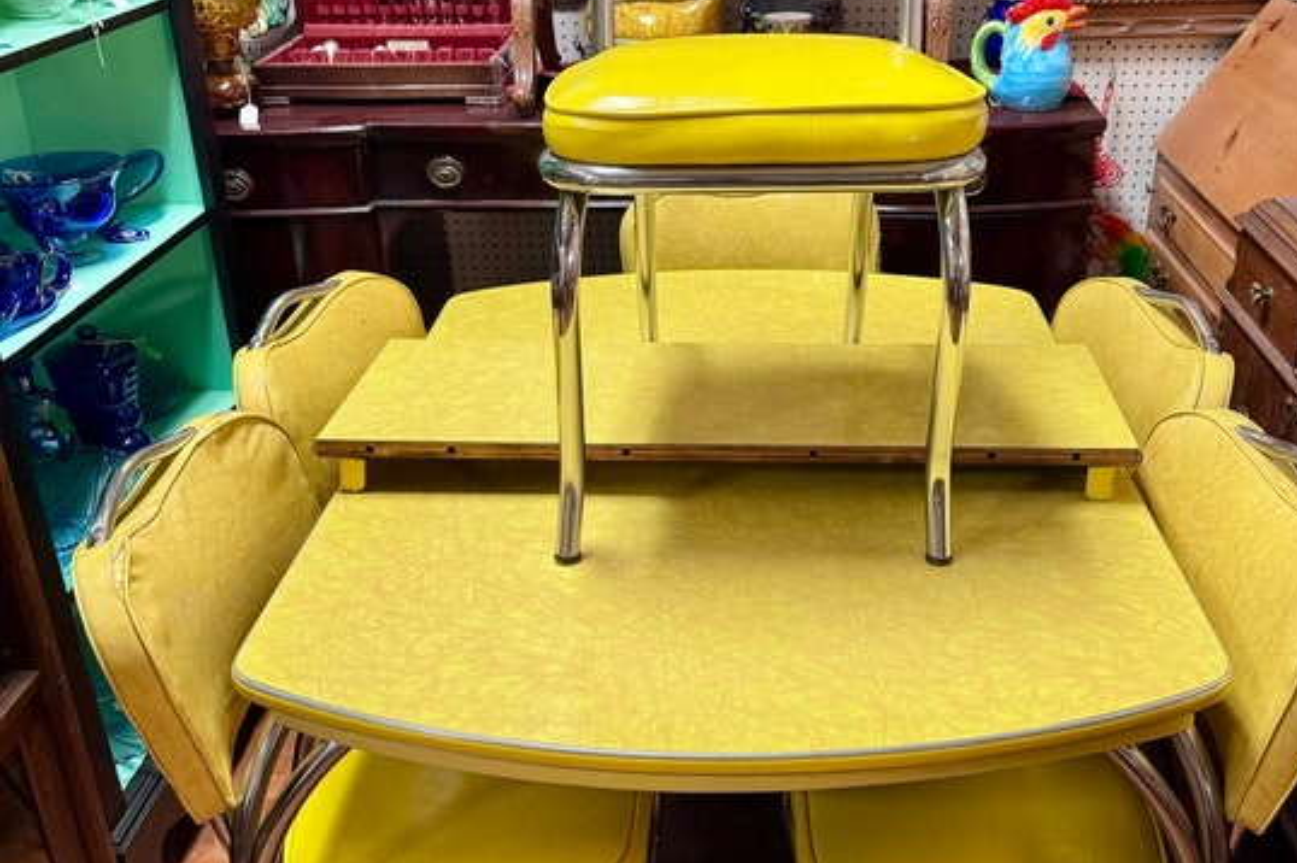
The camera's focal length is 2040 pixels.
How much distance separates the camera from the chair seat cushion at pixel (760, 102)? 1.87 meters
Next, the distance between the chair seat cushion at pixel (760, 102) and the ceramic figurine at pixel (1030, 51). 1.16 meters
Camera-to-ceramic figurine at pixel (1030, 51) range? 2.93 meters
